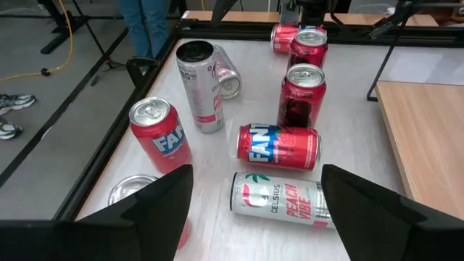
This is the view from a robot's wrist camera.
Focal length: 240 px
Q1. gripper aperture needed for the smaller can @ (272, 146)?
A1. 5.7 cm.

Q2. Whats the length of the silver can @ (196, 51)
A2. 15.8 cm.

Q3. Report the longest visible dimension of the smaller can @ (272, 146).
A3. 11.9 cm.

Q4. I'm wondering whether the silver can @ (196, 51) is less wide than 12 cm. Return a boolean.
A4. True

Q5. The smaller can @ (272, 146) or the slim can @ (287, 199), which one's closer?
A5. The slim can.

